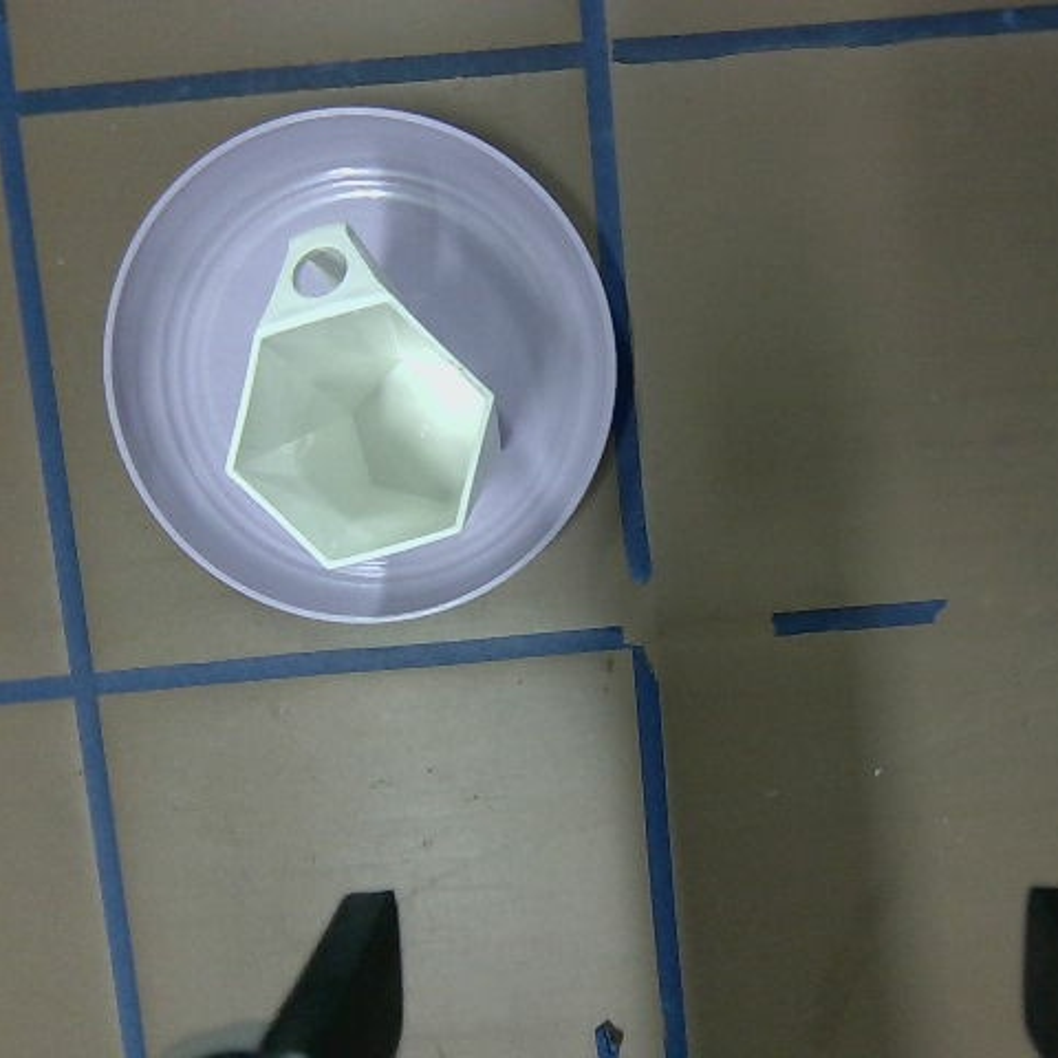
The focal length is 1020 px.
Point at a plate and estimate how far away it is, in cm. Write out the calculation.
Location: (479, 252)
Opposite edges: (359, 109), (359, 622)
Size in pixels = 622 − 109 = 513 px
Actual size ≈ 20.2 cm
Depth = focal length × actual size ÷ size in pixels = 1020 × 20.2 ÷ 513 = 40.2 cm
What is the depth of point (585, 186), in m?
0.416
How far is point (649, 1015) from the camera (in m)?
0.454
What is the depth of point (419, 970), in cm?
45.1
